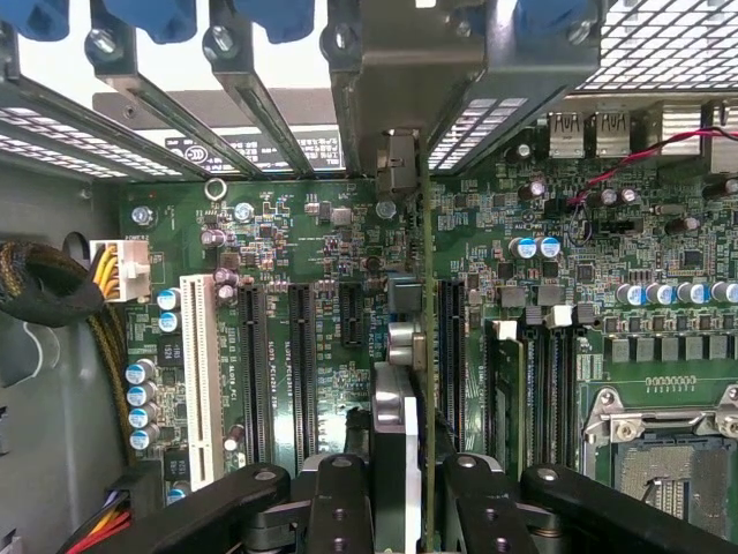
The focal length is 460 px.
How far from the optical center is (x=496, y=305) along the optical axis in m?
0.189

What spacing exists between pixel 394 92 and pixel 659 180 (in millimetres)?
149

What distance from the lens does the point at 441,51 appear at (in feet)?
0.256

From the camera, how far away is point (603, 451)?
19.3 centimetres

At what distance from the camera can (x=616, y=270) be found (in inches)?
7.44

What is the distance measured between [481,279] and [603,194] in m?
0.058

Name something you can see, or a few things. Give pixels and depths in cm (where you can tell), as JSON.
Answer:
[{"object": "gpu", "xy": [426, 347]}, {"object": "motherboard", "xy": [313, 242], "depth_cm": 18.7}]

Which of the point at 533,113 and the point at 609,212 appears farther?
the point at 609,212

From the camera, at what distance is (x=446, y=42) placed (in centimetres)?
7.7

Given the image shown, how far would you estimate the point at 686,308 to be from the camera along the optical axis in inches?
7.49

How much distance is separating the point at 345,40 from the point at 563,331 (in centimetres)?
14.3

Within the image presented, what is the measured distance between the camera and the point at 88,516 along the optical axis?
0.556ft

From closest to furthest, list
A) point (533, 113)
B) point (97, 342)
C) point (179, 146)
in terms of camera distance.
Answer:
1. point (533, 113)
2. point (179, 146)
3. point (97, 342)

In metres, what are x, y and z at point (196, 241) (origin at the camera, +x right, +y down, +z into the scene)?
(-0.070, -0.017, 0.186)

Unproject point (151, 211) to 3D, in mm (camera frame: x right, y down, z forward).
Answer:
(-89, -29, 185)

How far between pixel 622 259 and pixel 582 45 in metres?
0.135

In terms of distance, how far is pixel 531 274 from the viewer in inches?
7.42

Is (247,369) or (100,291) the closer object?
(100,291)
